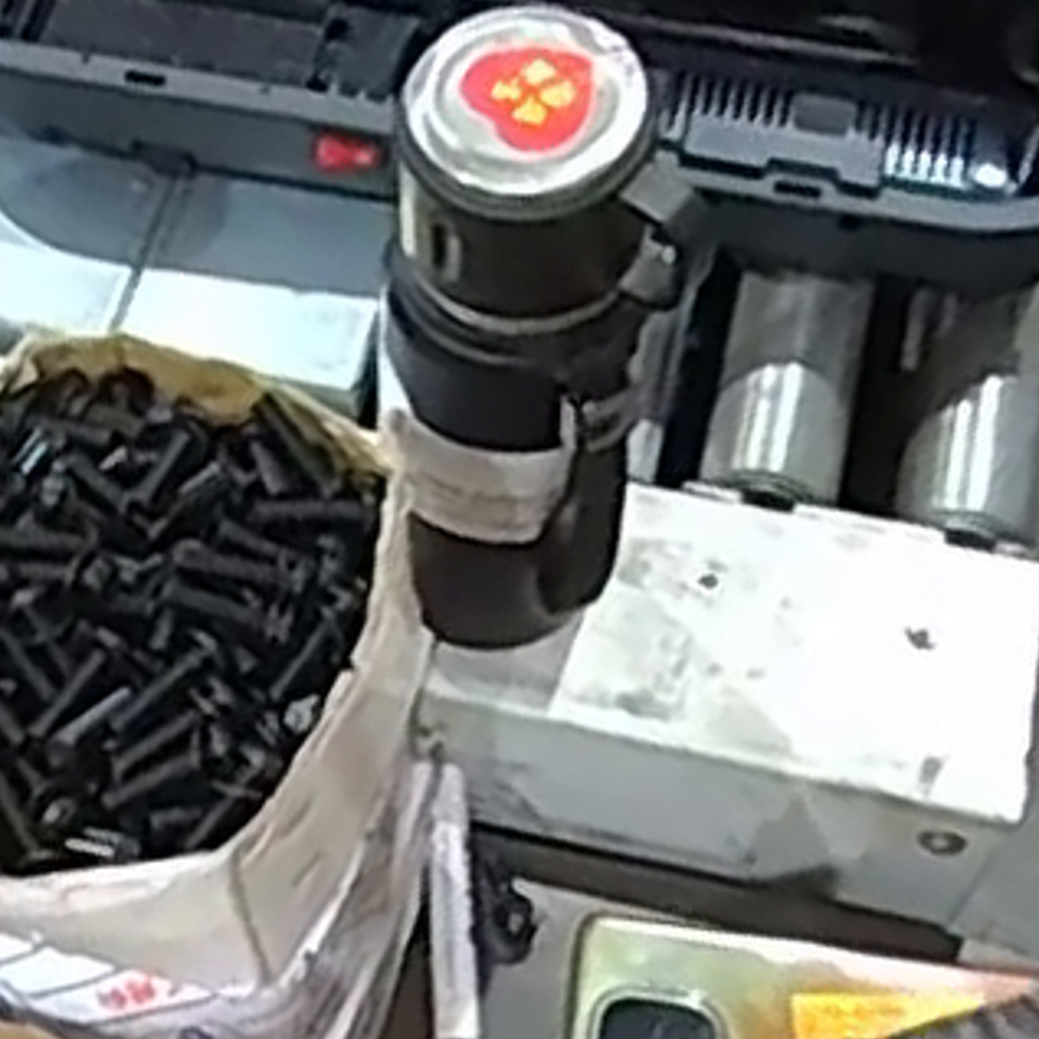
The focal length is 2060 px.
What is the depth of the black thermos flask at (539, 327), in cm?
62.0
